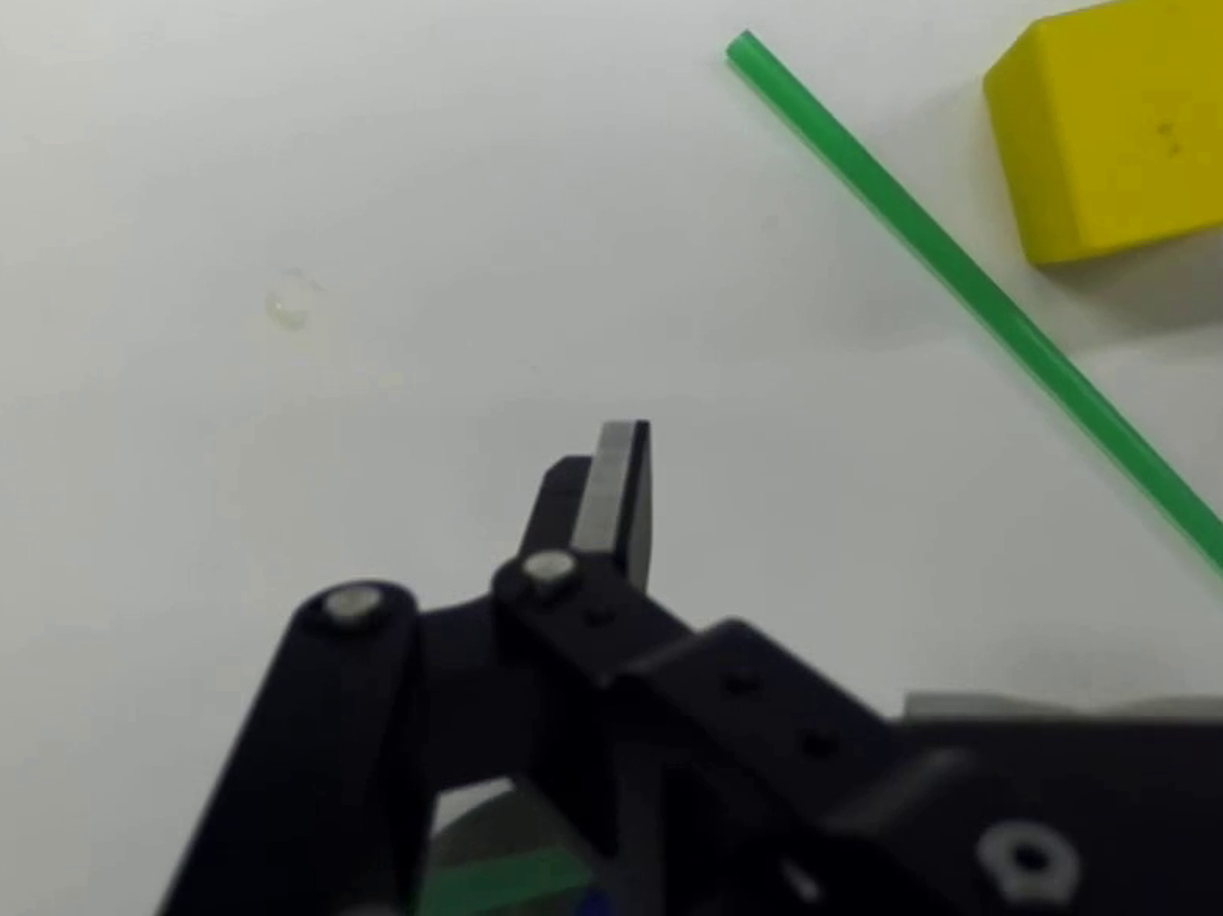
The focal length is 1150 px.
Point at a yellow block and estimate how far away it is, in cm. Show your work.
Position in the image: (1140, 89)
Edge pixels: (1120, 0), (1176, 234)
Size in the image = sqrt((1176 - 1120)**2 + (234 - 0)**2) = 241 px
Real size ~ 4.9 cm
Depth = focal length * real size / size in the image = 1150 * 4.9 / 241 = 23.4 cm
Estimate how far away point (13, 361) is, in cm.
29.5
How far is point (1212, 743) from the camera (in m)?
0.099
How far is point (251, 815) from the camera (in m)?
0.085
